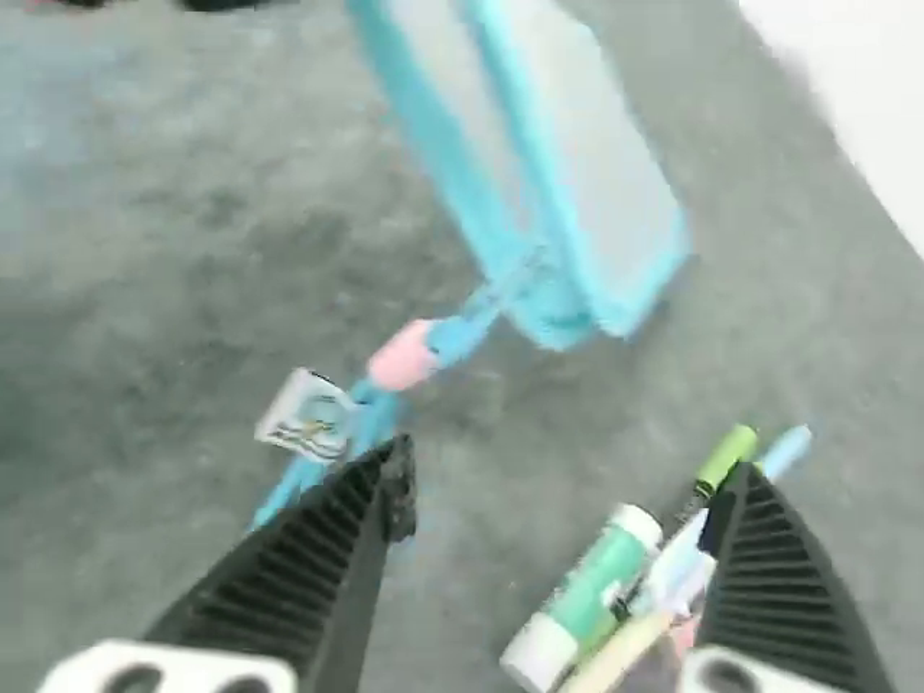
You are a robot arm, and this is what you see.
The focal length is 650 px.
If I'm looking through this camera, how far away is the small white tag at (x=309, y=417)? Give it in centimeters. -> approximately 25 centimeters
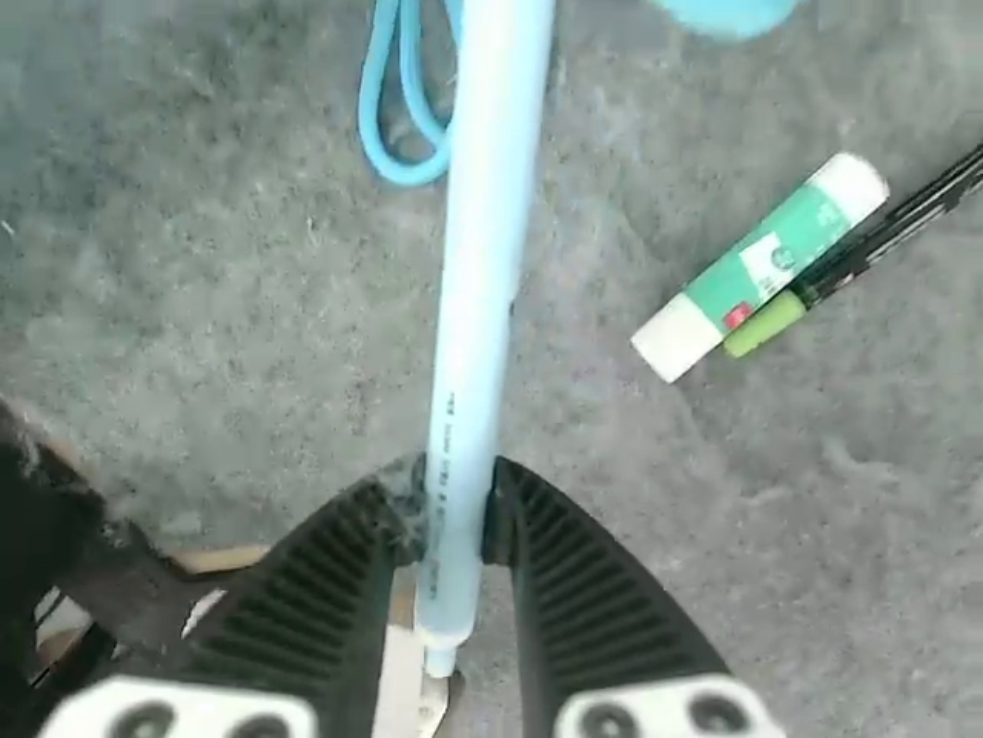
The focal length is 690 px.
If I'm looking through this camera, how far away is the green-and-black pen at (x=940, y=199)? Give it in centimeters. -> approximately 21 centimeters
